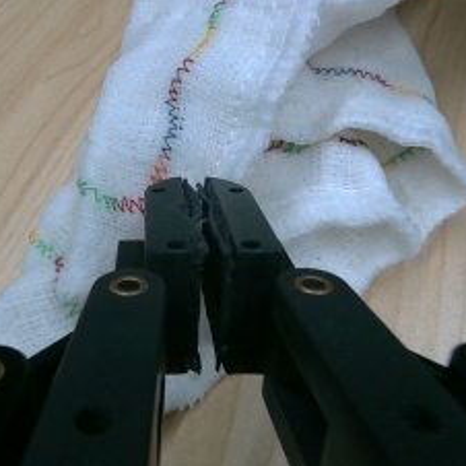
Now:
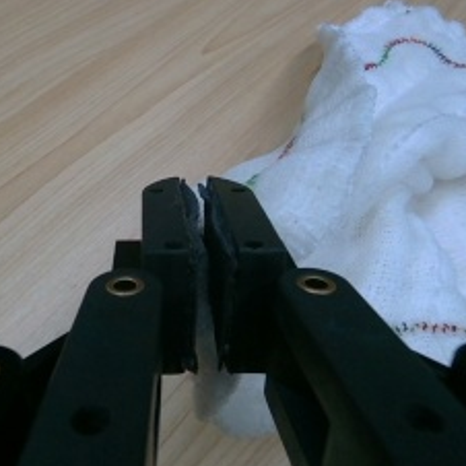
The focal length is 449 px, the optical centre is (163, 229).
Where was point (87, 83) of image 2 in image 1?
out of view
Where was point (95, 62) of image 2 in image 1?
out of view
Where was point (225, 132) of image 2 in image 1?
out of view
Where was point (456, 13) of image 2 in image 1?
out of view
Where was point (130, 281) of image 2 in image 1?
on the gripper
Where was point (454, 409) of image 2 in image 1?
on the gripper
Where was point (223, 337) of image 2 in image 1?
on the gripper
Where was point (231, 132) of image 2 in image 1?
out of view
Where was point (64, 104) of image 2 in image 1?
out of view
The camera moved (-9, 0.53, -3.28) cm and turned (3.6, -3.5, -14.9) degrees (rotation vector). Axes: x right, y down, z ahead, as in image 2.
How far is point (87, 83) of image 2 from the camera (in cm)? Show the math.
Match in image 1: out of view, so can't triangulate
Estimated depth ≈ 23.0 cm
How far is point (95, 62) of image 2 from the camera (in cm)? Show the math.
Match in image 1: out of view, so can't triangulate
Estimated depth ≈ 23.9 cm
